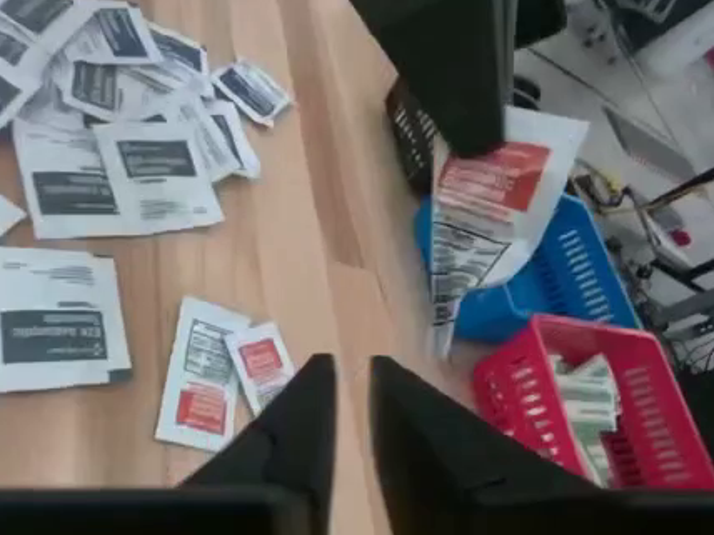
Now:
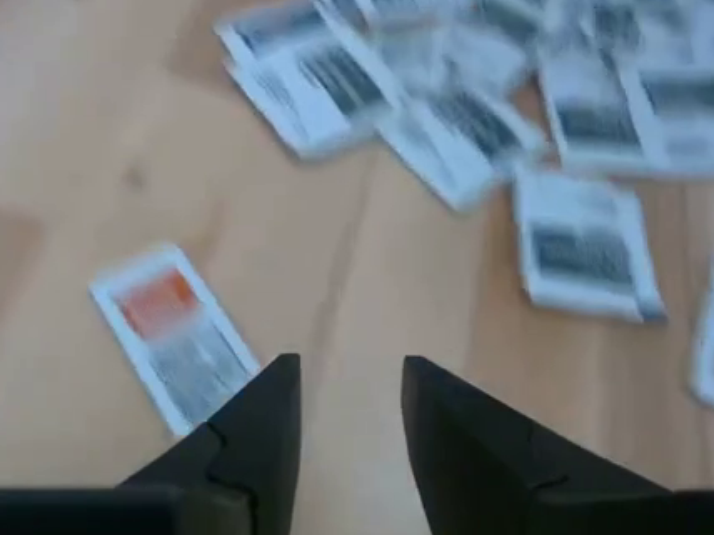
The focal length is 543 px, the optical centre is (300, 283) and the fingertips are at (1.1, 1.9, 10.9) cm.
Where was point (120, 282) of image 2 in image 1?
out of view
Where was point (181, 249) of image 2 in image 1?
out of view
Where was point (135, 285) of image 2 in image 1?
out of view
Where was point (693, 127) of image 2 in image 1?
[162, 187]
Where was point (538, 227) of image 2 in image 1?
[4, 308]
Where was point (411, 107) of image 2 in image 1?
out of view
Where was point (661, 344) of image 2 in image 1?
[132, 401]
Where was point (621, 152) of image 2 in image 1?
[98, 216]
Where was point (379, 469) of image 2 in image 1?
out of view
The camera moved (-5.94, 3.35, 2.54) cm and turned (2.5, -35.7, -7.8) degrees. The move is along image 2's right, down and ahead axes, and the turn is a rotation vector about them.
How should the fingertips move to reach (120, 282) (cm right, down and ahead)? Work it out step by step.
Same point in image 1: out of view, so can't triangulate
Estimated depth ≈ 16.8 cm
Right of the camera = (x - centre x) × depth / focal length = (120 - 300) × 16.8 / 543 = -5.6 cm
Down from the camera = (y - centre y) × depth / focal length = (282 - 283) × 16.8 / 543 = 0.0 cm
From the fingertips = (right, down, depth) - fingertips = (-5.6, 0.0, 16.8) - (1.1, 1.9, 10.9) = (-6.7, -1.9, 5.9) cm
Is that point where the fingertips would close? no
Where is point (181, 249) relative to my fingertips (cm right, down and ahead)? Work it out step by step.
Same point in image 1: out of view, so can't triangulate
Estimated depth ≈ 17.5 cm
Right of the camera = (x - centre x) × depth / focal length = (181 - 300) × 17.5 / 543 = -3.8 cm
Down from the camera = (y - centre y) × depth / focal length = (249 - 283) × 17.5 / 543 = -1.1 cm
From the fingertips = (right, down, depth) - fingertips = (-3.8, -1.1, 17.5) - (1.1, 1.9, 10.9) = (-4.9, -3.0, 6.6) cm
Is that point where the fingertips would close? no
